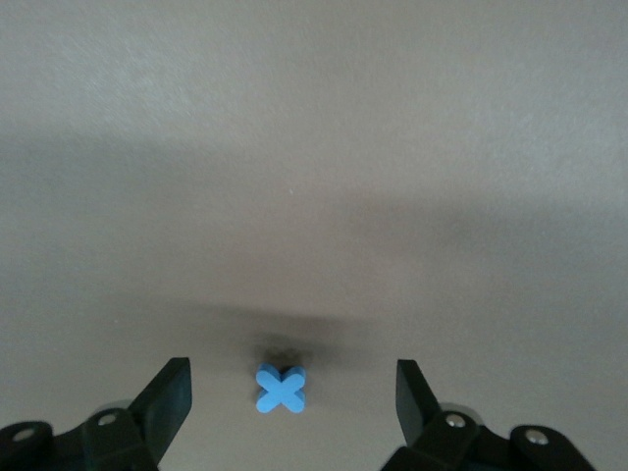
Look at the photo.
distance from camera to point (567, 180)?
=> 16.7 centimeters
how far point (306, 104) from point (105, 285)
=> 13.0 centimeters
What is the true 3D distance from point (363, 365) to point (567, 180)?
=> 12.7 centimeters
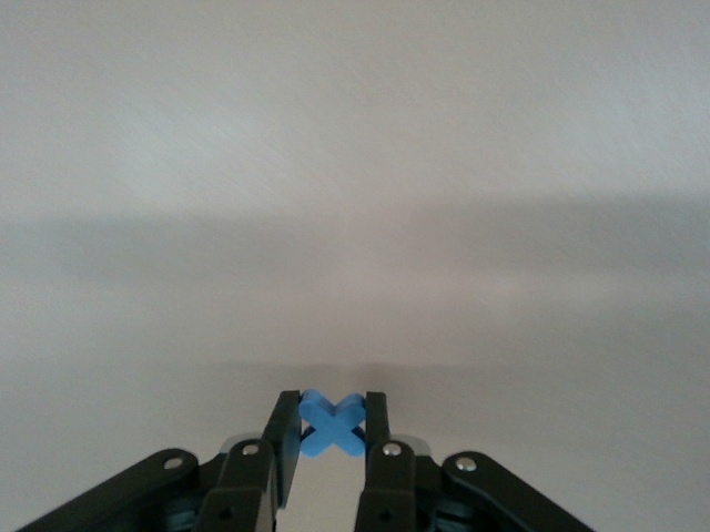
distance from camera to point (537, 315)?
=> 17.8 centimeters
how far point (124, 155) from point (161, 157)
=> 1.7 centimeters
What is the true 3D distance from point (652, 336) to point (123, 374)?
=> 23.9 centimeters
